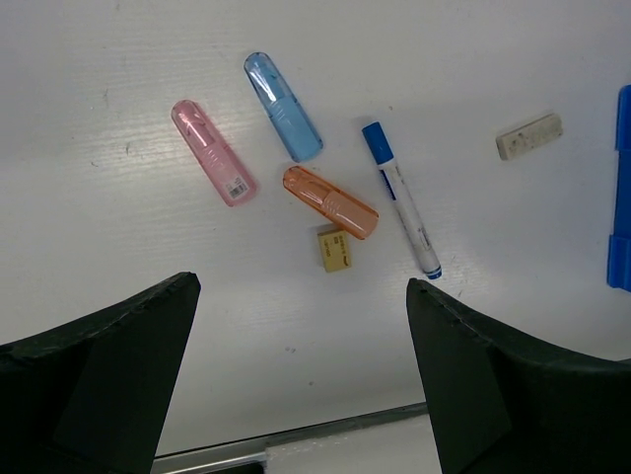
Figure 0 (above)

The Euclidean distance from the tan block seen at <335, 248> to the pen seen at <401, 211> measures 0.063 meters.
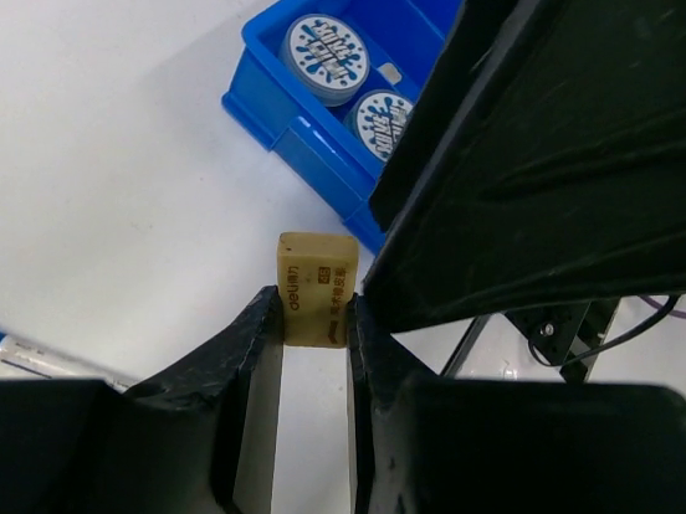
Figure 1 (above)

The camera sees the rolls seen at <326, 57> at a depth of 0.337 meters.
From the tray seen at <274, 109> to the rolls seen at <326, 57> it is 0.051 meters.
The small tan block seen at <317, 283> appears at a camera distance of 0.129 meters.
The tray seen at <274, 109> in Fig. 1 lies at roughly 0.340 meters from the camera.
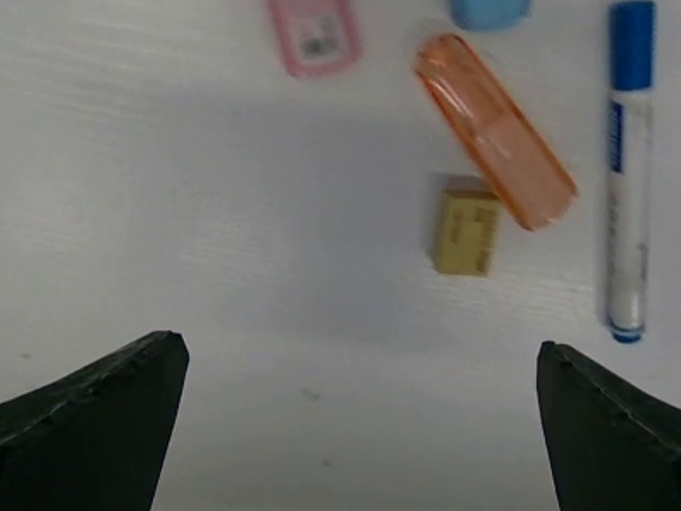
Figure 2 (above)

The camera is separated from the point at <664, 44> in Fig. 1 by 0.072 meters.
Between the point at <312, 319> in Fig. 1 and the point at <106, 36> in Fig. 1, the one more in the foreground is the point at <312, 319> in Fig. 1.
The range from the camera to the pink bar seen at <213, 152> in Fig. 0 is 0.288 meters.
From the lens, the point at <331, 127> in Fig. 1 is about 0.315 meters away.
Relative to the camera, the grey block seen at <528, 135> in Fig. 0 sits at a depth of 0.326 meters.
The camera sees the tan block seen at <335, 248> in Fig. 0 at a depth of 0.319 meters.
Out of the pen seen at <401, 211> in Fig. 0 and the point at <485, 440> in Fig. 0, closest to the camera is the point at <485, 440> in Fig. 0.
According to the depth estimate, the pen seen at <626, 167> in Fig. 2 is 0.261 meters from the camera.
